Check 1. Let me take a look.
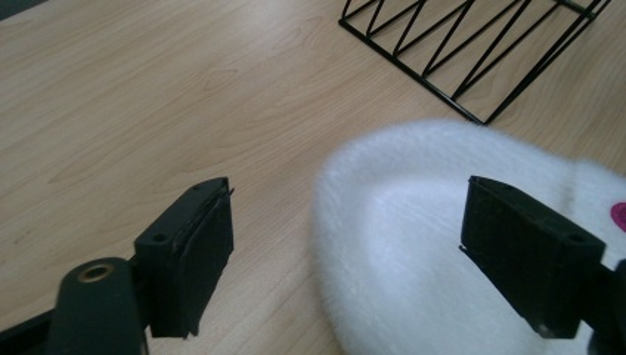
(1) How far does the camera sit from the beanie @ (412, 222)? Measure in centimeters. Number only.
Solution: 20.3
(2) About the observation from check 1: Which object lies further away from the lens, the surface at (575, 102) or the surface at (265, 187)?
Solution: surface at (575, 102)
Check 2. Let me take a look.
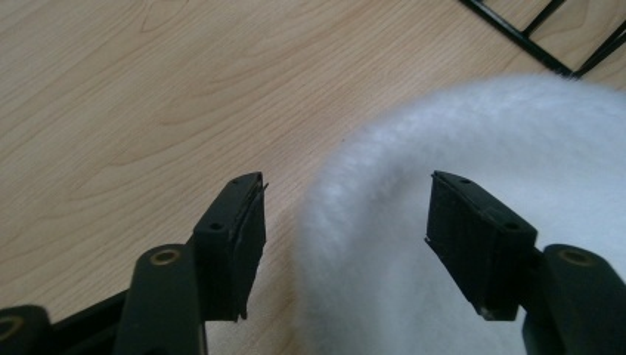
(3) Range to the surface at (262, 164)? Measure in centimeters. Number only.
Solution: 14.9
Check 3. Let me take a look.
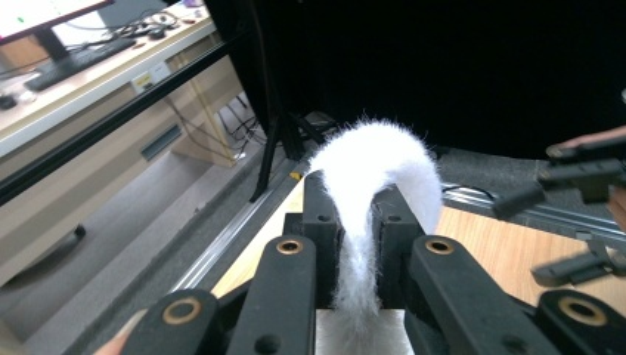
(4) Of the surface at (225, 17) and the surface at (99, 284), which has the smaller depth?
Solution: surface at (225, 17)
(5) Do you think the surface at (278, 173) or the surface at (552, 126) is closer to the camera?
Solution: surface at (552, 126)
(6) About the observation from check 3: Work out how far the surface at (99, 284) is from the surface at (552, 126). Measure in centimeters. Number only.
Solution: 193.8
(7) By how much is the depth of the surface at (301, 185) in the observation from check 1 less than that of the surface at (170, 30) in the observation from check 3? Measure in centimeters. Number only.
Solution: 123.5
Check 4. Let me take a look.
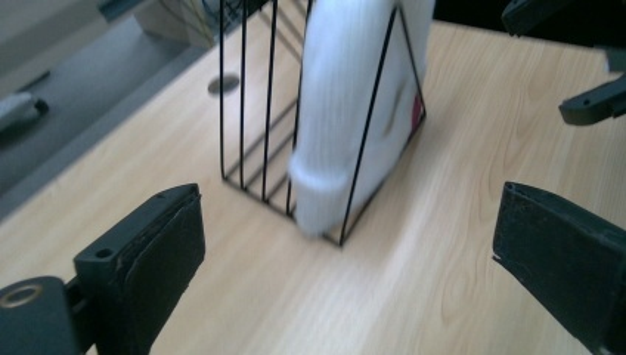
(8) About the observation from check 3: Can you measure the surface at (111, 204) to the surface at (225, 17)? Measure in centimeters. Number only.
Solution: 126.4
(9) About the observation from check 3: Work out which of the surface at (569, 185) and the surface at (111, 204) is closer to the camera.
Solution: surface at (569, 185)
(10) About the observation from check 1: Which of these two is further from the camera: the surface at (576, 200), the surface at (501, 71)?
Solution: surface at (501, 71)
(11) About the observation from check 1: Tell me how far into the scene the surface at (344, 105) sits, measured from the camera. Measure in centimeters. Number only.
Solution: 25.3
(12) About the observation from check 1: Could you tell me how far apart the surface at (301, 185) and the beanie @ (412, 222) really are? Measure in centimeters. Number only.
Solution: 7.7
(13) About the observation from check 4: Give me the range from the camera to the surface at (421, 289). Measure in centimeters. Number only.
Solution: 26.7
